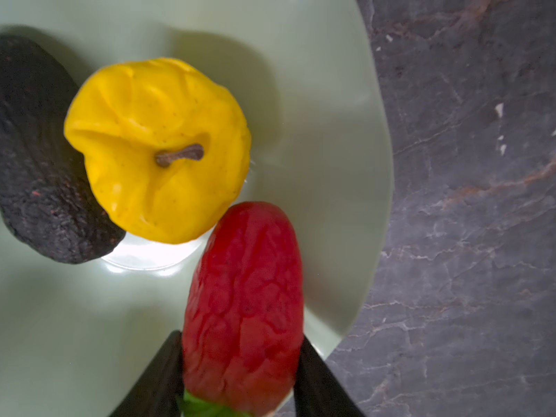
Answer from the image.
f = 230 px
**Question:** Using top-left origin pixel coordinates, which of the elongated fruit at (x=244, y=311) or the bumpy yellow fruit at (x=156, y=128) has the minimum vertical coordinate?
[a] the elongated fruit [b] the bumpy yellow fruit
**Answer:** [b] the bumpy yellow fruit

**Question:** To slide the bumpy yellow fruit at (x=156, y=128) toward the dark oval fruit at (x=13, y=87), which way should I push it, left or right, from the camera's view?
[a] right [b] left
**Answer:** [b] left

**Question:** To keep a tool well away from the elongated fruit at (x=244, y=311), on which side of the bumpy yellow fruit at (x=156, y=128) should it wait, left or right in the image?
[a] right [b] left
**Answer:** [b] left

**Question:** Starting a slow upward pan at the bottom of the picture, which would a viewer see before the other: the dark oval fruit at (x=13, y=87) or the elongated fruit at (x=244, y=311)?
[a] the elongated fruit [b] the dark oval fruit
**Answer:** [a] the elongated fruit

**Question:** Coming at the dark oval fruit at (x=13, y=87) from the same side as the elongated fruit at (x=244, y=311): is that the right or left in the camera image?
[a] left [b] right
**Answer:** [b] right

